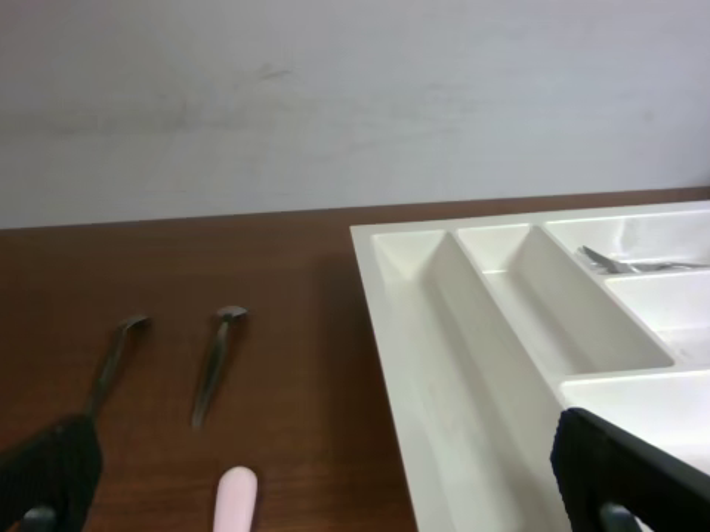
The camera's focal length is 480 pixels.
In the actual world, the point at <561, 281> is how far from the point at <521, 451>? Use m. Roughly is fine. 0.17m
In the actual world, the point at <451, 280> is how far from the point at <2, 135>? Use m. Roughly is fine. 0.54m
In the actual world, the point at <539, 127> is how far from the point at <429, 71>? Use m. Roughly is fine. 0.16m
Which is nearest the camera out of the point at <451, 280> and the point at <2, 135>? the point at <451, 280>
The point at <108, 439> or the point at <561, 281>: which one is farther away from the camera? the point at <561, 281>
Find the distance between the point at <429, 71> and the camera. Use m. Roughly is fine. 0.56m
